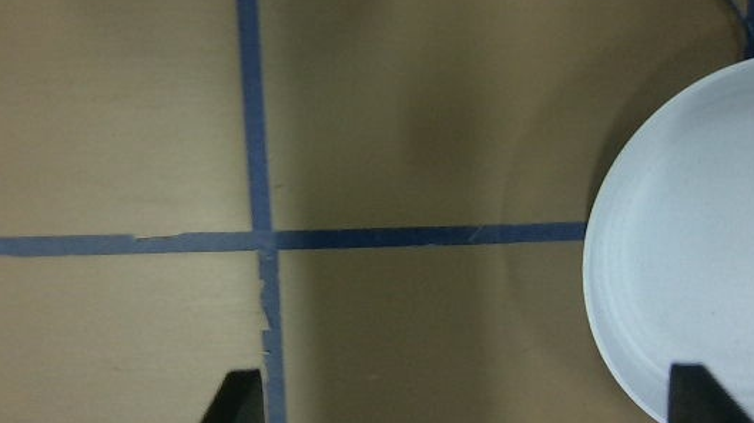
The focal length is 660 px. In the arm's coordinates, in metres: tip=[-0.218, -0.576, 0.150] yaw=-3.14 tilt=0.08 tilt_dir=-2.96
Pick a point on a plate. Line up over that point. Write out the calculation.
Plate: at (724, 239)
Spot straight below the gripper: (410, 226)
Gap right in the image ~ 0.160 m
Gap up in the image ~ -0.012 m
Image right, in the arm's axes = (cos(yaw), sin(yaw)) = (cos(-3.14), sin(-3.14)) = (-1.000, -0.002)
Image up, in the arm's axes = (-sin(yaw), cos(yaw)) = (0.002, -1.000)
Move = gap right * image right + gap up * image up = 0.160 * (-1.000, -0.002) + (-0.012) * (0.002, -1.000) = (-0.160, 0.012) m
New position = tip + move = (-0.218, -0.576) + (-0.160, 0.012) = (-0.378, -0.564) m
Distance to move = sqrt((-0.160)**2 + 0.012**2) = 0.160 m
Lined up already (within 0.02 m)? 0.160 >= 0.02, so no
